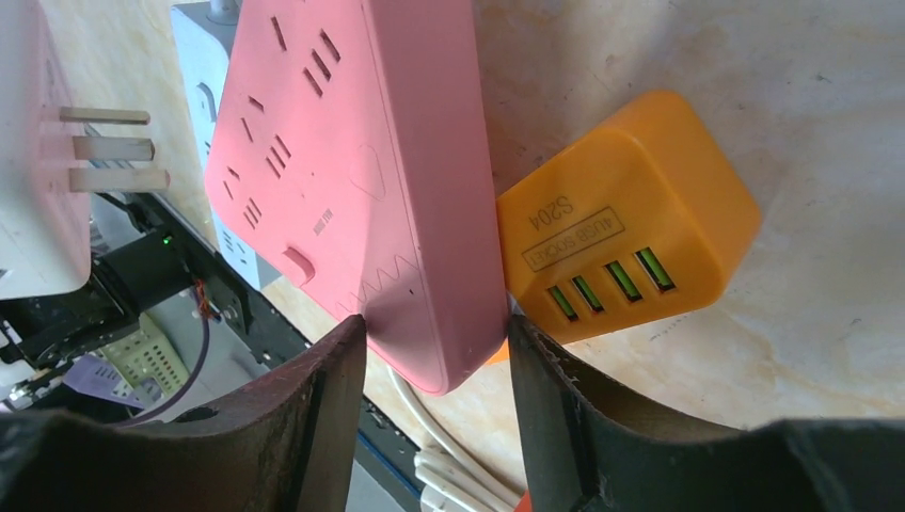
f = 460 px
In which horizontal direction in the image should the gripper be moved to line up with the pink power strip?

left

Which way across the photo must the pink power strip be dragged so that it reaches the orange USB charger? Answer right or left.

right

